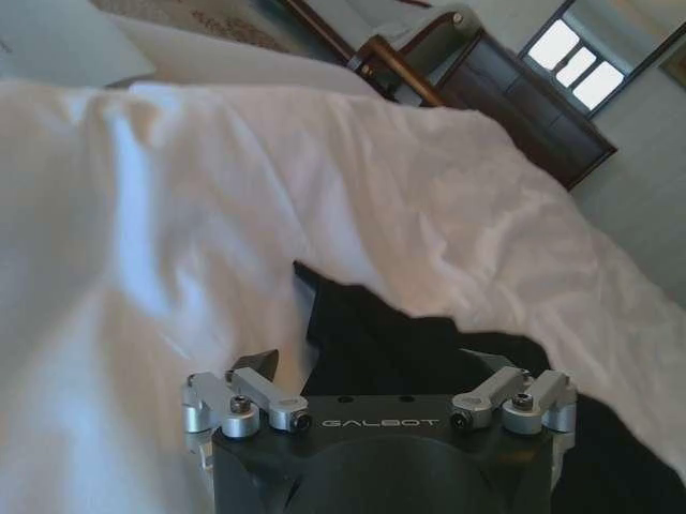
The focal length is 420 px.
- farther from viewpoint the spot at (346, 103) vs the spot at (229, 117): spot at (346, 103)
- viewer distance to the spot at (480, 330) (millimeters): 347
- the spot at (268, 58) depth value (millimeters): 1074
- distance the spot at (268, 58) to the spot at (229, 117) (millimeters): 921
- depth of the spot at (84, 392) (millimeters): 159
